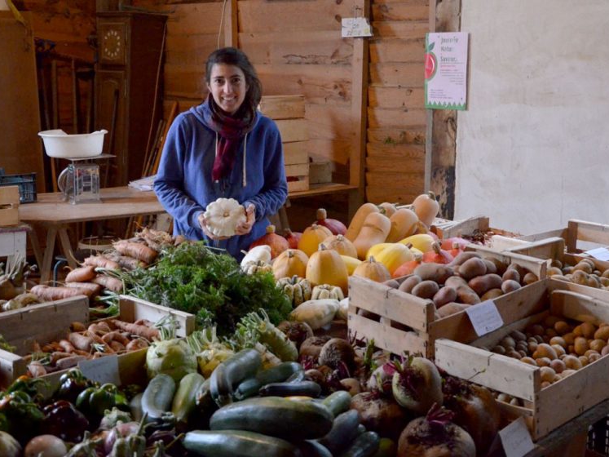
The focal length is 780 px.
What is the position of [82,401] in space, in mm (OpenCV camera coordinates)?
(-511, 397, 1806)

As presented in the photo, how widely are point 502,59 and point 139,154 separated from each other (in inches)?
160

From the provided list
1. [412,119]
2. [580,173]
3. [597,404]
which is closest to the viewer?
[597,404]

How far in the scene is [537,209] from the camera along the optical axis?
4.55m

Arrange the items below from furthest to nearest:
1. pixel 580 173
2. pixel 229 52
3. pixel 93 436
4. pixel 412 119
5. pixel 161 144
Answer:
1. pixel 161 144
2. pixel 412 119
3. pixel 580 173
4. pixel 229 52
5. pixel 93 436

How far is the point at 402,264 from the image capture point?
10.4 feet

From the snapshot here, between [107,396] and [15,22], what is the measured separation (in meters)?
5.54

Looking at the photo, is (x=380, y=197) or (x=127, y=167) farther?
(x=127, y=167)

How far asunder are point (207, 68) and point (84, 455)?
2.50 metres

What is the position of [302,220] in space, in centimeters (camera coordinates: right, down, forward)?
(-2, -7, 657)

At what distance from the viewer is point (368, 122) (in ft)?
19.5

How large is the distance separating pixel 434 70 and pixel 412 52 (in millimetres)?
525

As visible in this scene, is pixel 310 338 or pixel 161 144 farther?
pixel 161 144

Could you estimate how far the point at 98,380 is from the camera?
6.58ft

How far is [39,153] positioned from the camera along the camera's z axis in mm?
6844

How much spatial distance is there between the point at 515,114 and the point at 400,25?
1367mm

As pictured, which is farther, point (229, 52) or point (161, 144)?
point (161, 144)

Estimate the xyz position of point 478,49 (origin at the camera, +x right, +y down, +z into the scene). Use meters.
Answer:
(1.06, -1.09, 4.74)

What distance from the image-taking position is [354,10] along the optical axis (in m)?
5.77

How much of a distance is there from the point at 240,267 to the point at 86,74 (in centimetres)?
537

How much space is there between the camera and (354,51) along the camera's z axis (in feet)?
19.1

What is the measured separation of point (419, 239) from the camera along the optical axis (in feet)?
11.4

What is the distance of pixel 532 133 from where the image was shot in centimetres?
452
